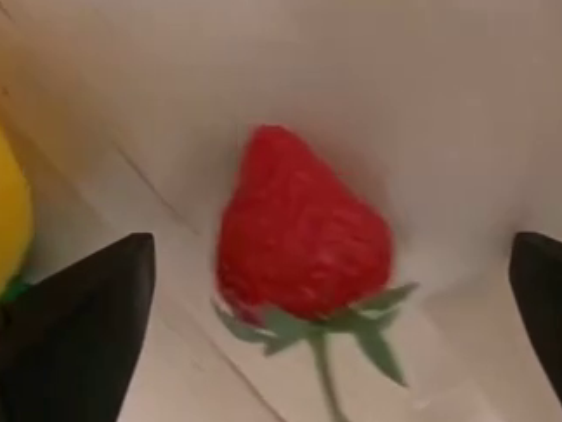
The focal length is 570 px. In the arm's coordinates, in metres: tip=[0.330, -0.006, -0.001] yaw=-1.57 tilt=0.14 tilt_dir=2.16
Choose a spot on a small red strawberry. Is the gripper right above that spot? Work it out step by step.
Small red strawberry: pixel (302, 240)
Going straight down, the gripper lands at: (343, 255)
Error right in the image ~ -0.006 m
Error up in the image ~ 0.015 m
Image right, in the arm's axes = (cos(yaw), sin(yaw)) = (cos(-1.57), sin(-1.57)) = (0.001, -1.000)
Image up, in the arm's axes = (-sin(yaw), cos(yaw)) = (1.000, 0.001)
Move = error right * image right + error up * image up = -0.006 * (0.001, -1.000) + 0.015 * (1.000, 0.001) = (0.015, 0.006) m
Target = tip + move = (0.330, -0.006) + (0.015, 0.006) = (0.345, 0.000) m
Distance to move = sqrt(0.015**2 + 0.006**2) = 0.016 m
Lined up (within 0.02 m)? 0.016 < 0.02, so yes
